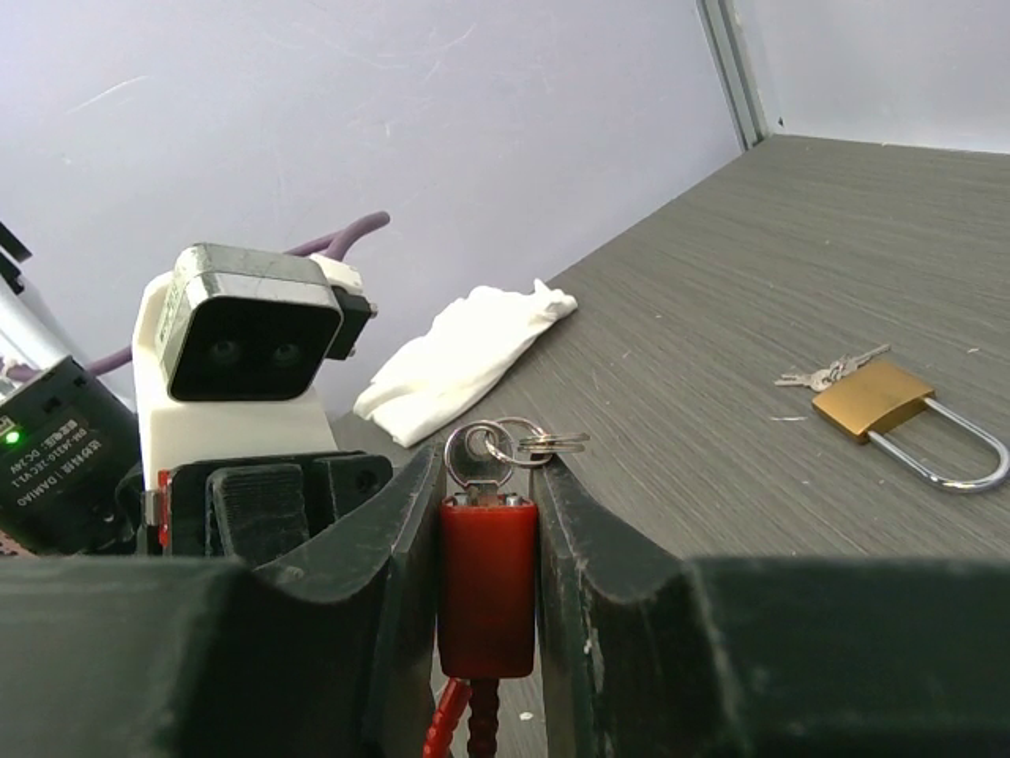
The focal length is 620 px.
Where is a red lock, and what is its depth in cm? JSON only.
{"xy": [490, 540], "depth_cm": 11.3}
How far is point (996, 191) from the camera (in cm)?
51.6
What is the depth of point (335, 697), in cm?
5.8
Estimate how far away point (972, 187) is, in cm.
53.6
